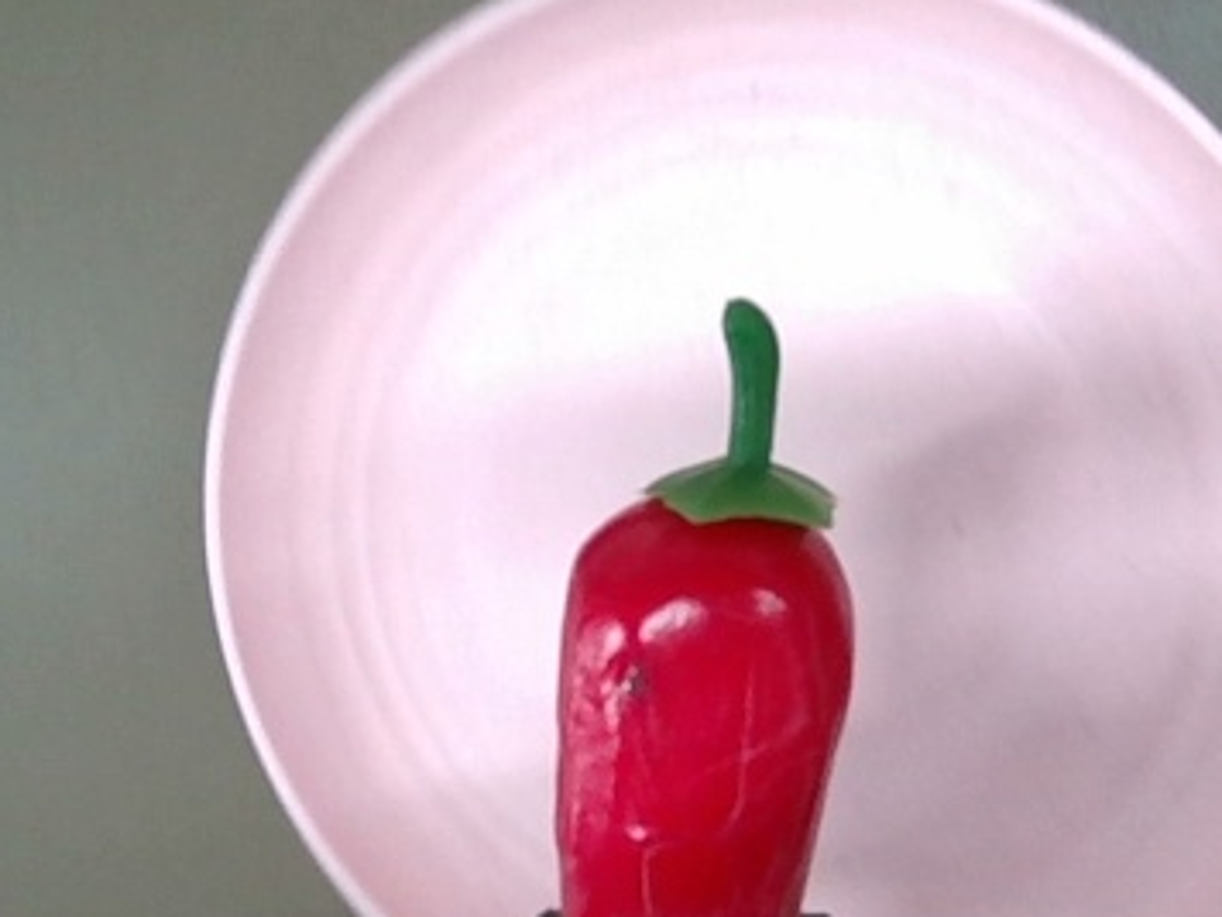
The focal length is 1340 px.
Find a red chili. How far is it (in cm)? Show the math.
Position in the image: (705, 671)
Edges: (557, 794), (817, 803)
Apparent size = sqrt((817 - 557)^2 + (803 - 794)^2) = 260 px
True size ≈ 2.6 cm
Distance from the camera = focal length * true size / apparent size = 1340 * 2.6 / 260 = 13.4 cm
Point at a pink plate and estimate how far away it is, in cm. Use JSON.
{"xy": [1079, 406], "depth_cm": 21.9}
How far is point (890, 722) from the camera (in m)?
0.235
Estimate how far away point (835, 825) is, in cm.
23.9
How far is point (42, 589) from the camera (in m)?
0.276
